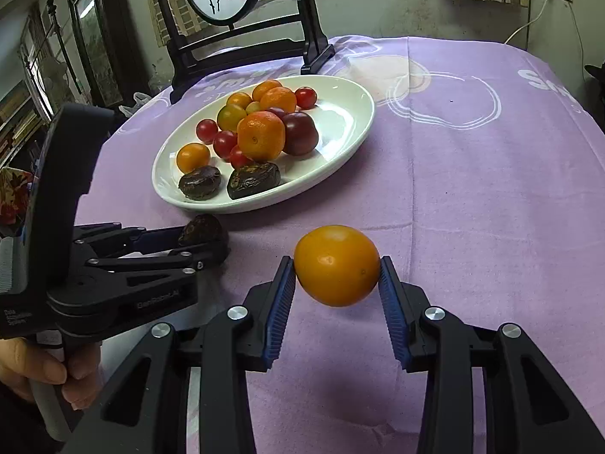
Q1. Looking at the plate @ (349, 110), would the round orange tomato @ (336, 263) have to come closer to the camera or go farther from it to end up there?
A1. farther

Q2. In the wrist camera image, which vertical direction is the plate @ (349, 110) from the round orange tomato @ (336, 263)? Reply with down or up.
A2. up

Q3. Is the round orange tomato @ (336, 263) more than 19 mm wide?
A3. yes

